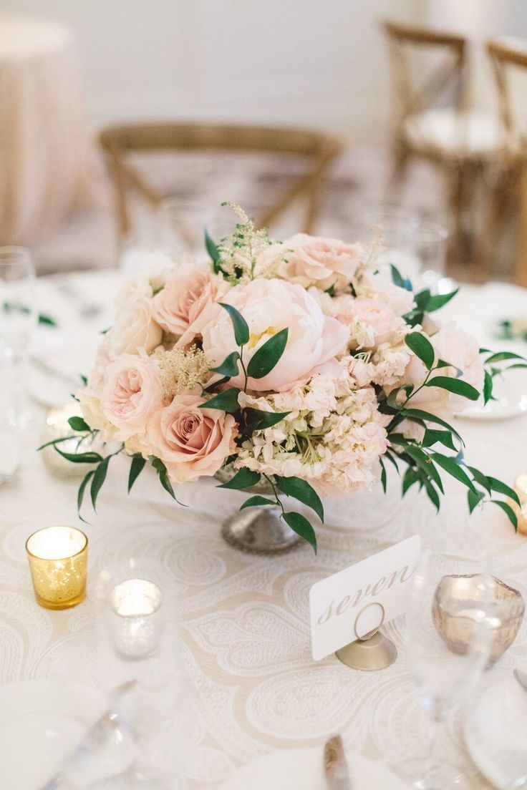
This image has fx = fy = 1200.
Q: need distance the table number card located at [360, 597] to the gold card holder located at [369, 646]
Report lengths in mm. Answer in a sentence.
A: I'd say 52 mm.
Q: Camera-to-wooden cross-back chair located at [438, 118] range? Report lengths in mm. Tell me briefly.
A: Close to 3815 mm.
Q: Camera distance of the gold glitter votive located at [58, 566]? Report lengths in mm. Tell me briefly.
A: Looks like 1074 mm.
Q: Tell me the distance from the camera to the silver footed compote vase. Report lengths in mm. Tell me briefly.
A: 1189 mm from the camera.
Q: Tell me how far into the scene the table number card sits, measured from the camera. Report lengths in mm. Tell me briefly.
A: Depth: 1027 mm.
